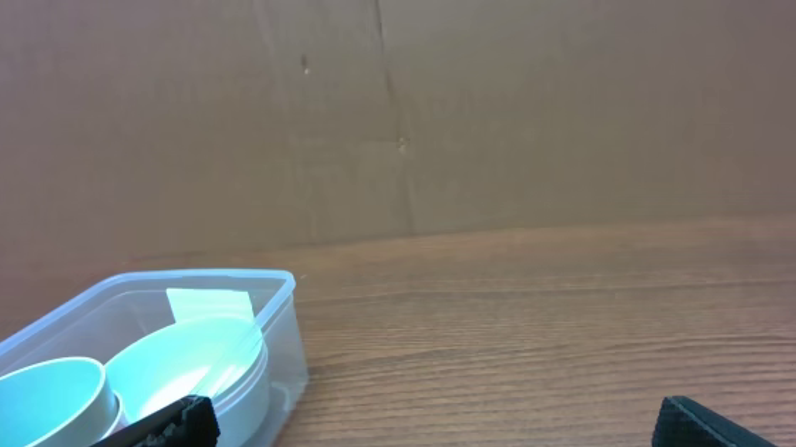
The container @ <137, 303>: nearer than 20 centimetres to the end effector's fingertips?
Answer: Nope.
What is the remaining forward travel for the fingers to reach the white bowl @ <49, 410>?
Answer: Roughly 0.115 metres.
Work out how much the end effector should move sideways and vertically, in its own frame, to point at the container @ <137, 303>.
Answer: Left: 0.255 metres, down: 0.133 metres.
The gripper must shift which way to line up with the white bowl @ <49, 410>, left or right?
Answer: Left.
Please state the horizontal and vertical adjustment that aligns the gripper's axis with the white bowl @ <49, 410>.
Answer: Left: 0.205 metres, down: 0.107 metres.
